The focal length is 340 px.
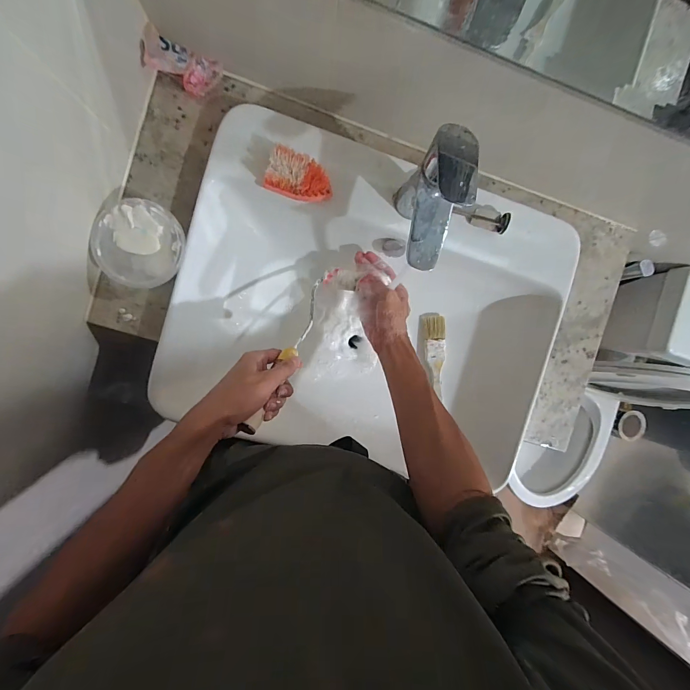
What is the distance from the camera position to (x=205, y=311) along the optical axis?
52.9cm

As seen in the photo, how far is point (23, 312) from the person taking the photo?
40.0cm

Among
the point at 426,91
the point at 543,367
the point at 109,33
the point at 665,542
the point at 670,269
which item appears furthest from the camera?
the point at 665,542

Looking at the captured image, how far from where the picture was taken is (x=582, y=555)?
4.917ft

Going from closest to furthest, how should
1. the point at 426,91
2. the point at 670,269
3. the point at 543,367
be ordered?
the point at 426,91 → the point at 543,367 → the point at 670,269

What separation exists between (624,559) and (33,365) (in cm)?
204.8

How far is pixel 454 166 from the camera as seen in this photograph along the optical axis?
0.35 metres

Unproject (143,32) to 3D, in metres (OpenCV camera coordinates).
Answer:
(-0.261, -0.405, 0.442)

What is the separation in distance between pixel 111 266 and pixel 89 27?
25.7 cm

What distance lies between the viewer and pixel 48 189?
0.38m

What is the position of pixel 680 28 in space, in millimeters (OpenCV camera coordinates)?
(556, -523, 564)

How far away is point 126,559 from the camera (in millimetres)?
289

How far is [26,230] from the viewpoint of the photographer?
0.37 metres

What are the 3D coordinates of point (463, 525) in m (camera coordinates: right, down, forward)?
(0.120, 0.182, 0.344)

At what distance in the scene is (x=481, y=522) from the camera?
33.9cm

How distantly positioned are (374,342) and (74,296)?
423 millimetres

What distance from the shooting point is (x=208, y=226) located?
498mm

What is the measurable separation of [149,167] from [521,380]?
2.186ft

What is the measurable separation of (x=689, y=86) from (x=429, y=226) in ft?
6.12

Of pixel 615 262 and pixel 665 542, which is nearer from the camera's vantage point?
pixel 615 262

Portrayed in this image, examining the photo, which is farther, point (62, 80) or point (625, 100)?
point (625, 100)

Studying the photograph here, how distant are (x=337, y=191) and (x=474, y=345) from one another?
35.7 cm
